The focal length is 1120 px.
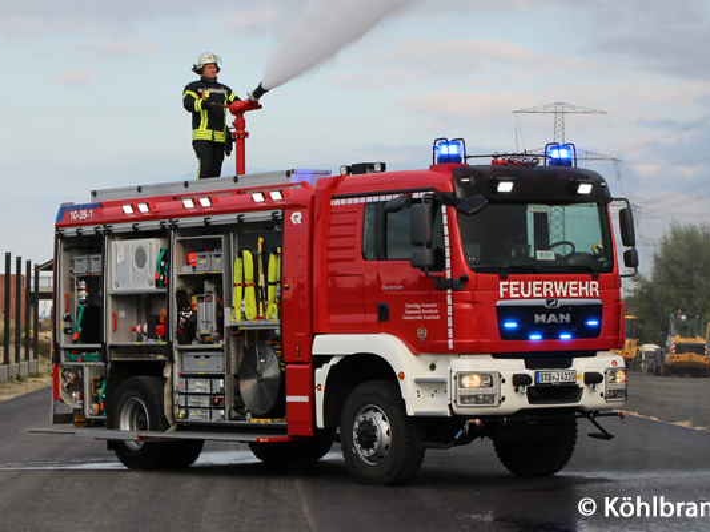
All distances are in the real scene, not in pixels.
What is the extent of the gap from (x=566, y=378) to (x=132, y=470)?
6260mm

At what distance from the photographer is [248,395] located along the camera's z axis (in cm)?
1328

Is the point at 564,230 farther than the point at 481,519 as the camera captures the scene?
Yes

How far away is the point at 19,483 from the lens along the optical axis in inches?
503

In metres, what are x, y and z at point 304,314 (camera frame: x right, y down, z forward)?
(-0.56, 0.54, 12.50)

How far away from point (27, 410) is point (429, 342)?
66.0 ft

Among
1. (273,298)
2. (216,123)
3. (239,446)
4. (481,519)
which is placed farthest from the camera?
(239,446)

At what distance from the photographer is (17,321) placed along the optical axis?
54.3 meters

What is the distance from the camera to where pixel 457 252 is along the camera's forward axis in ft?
36.9

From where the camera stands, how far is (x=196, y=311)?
46.2ft

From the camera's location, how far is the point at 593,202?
12.2m

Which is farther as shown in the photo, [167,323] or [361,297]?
[167,323]

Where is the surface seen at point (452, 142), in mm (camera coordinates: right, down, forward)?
(1050, -1331, 12147)

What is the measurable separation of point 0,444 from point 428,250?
35.9 feet

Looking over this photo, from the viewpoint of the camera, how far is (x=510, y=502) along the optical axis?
10435mm

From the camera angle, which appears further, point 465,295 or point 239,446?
point 239,446

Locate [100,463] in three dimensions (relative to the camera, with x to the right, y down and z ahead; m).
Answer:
(-3.61, 2.81, 15.97)

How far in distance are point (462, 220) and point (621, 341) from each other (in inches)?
89.6

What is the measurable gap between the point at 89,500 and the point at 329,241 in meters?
3.71

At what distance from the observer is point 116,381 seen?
15.2m

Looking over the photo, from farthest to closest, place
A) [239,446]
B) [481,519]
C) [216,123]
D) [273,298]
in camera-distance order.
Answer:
1. [239,446]
2. [216,123]
3. [273,298]
4. [481,519]

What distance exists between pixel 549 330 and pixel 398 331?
154cm

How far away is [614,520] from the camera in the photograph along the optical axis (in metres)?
9.29
